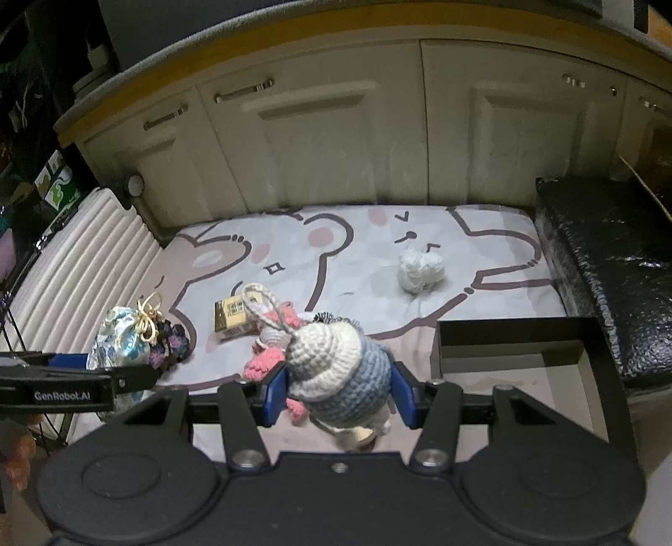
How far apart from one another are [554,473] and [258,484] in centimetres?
5.7

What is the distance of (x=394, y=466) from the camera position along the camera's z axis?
54 millimetres

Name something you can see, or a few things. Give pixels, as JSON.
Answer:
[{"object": "crocheted doll", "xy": [336, 374]}]

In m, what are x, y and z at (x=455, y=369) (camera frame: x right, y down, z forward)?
(0.125, 0.085, 0.327)

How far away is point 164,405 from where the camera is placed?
7.6 centimetres

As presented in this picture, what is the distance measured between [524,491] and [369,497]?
2.9 cm

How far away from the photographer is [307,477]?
0.167ft

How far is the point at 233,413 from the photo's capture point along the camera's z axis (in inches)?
2.89

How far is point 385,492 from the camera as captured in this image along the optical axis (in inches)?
1.85

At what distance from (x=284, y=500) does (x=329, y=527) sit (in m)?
0.01

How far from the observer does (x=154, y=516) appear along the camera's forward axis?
0.03 m

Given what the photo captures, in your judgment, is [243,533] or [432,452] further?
[432,452]

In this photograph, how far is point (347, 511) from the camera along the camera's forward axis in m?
0.04

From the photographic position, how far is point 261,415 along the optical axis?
0.09 meters

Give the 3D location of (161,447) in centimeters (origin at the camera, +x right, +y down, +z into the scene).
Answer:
(-3.9, 3.3, 5.3)
